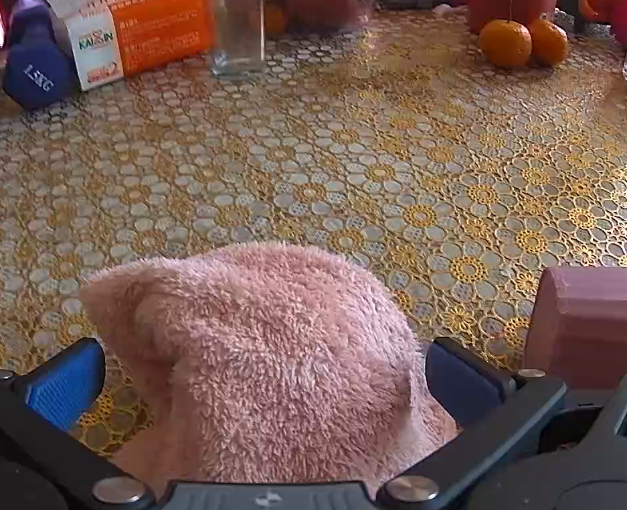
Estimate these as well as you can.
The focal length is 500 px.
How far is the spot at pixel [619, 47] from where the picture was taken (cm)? 51.5 cm
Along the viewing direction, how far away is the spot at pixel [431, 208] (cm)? 29.1 cm
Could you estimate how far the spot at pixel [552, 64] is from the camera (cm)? 44.0 cm
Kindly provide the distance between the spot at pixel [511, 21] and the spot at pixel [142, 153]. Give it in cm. 35.9 cm
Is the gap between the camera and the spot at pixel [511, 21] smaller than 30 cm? no
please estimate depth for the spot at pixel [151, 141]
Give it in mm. 340 mm
